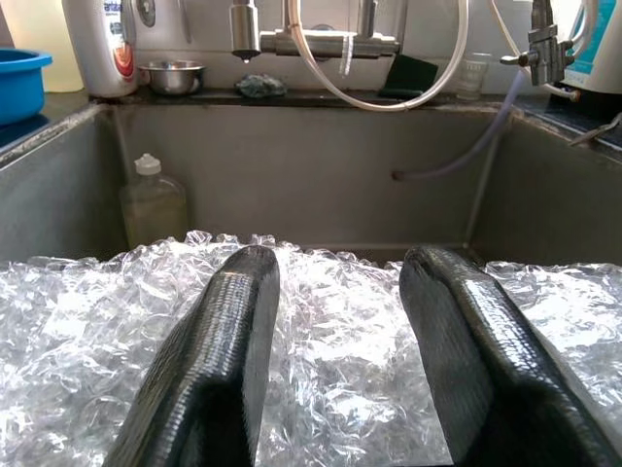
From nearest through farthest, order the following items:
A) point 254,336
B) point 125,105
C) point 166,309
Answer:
point 254,336 → point 166,309 → point 125,105

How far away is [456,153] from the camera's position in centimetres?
56.1

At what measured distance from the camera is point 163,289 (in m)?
0.120

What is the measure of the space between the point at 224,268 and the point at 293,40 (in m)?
0.465

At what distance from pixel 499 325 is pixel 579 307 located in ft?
0.270

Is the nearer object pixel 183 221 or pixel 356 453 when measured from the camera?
pixel 356 453

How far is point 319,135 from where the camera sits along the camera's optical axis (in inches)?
21.04

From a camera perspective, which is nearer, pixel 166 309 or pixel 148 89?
pixel 166 309

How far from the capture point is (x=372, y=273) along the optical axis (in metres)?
0.137

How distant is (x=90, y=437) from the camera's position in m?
0.088

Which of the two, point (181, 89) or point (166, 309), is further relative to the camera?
point (181, 89)

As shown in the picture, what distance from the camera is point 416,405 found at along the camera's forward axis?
0.312 feet

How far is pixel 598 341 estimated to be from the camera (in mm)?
112

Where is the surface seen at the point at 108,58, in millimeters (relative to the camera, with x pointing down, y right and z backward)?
(-204, -244, -454)

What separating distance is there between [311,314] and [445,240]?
1.828ft

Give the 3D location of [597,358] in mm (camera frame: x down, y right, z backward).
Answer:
(35, 79, -107)

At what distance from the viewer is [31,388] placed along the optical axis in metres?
0.096

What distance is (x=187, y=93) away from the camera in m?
0.505

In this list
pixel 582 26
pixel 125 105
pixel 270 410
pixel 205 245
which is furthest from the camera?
pixel 125 105

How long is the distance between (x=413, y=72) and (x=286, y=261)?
1.643 ft

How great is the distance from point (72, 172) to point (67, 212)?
0.140ft

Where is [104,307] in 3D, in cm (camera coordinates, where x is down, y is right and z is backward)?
(2.3, -6.4, -11.7)

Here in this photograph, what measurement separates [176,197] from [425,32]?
1.340 feet
